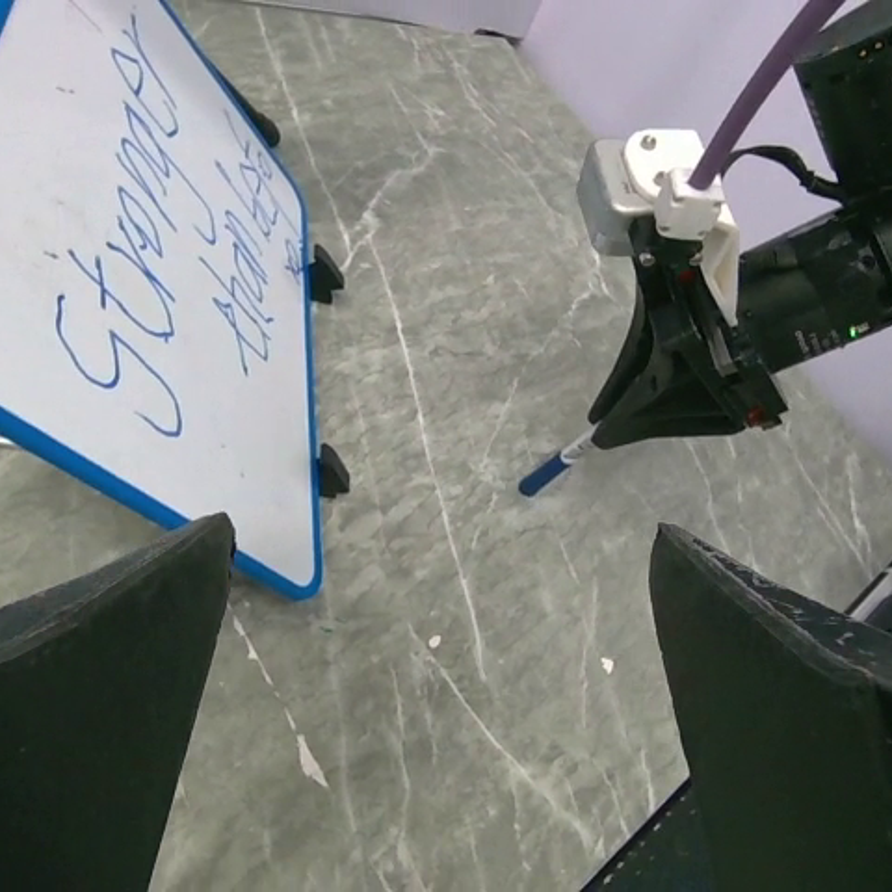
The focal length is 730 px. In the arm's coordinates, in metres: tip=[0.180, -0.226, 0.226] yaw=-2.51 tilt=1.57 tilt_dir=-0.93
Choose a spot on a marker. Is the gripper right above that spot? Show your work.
Marker: pixel (539, 478)
Going straight down, the gripper lands at: (227, 789)
Offset right in the image ~ 0.142 m
Offset up in the image ~ 0.192 m
Image right, in the arm's axes = (cos(yaw), sin(yaw)) = (cos(-2.51), sin(-2.51)) = (-0.807, -0.590)
Image up, in the arm's axes = (-sin(yaw), cos(yaw)) = (0.590, -0.807)
Move = offset right * image right + offset up * image up = 0.142 * (-0.807, -0.590) + 0.192 * (0.590, -0.807) = (-0.001, -0.239) m
Goal = tip + move = (0.180, -0.226) + (-0.001, -0.239) = (0.179, -0.465) m
Length of the move = sqrt((-0.001)**2 + (-0.239)**2) = 0.239 m
Lined up (within 0.02 m)? 0.239 >= 0.02, so no
